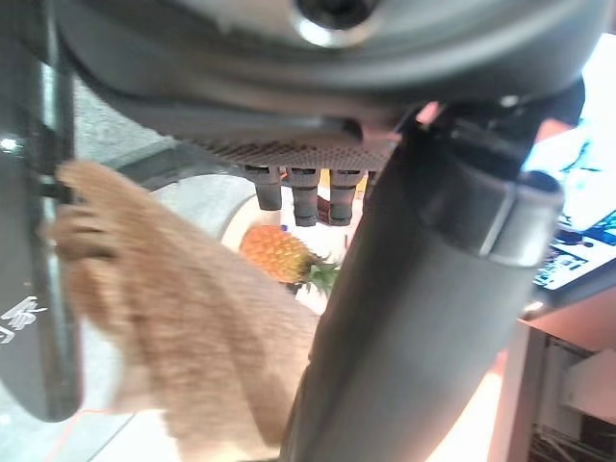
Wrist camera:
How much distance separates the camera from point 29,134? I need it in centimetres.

Roughly 21.5 cm

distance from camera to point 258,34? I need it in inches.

Roughly 1.7 in

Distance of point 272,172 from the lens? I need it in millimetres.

Roughly 132 mm

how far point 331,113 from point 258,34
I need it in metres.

Roughly 0.017 m

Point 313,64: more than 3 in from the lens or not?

No

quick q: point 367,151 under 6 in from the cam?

Yes

